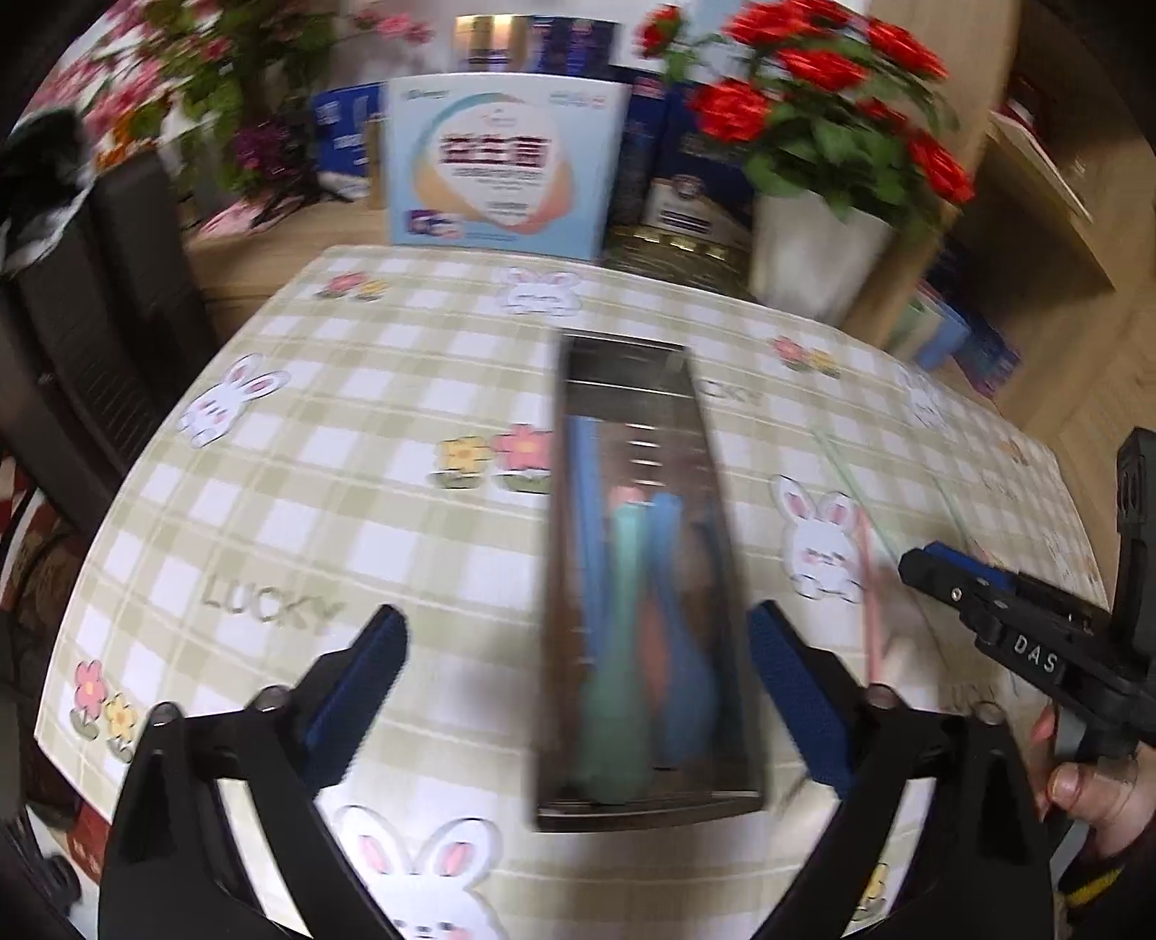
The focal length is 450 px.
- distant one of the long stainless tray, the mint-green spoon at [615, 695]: The long stainless tray.
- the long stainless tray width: 0.098 meters.
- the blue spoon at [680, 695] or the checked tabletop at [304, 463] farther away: The checked tabletop.
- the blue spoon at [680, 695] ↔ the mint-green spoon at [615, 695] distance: 0.030 meters.
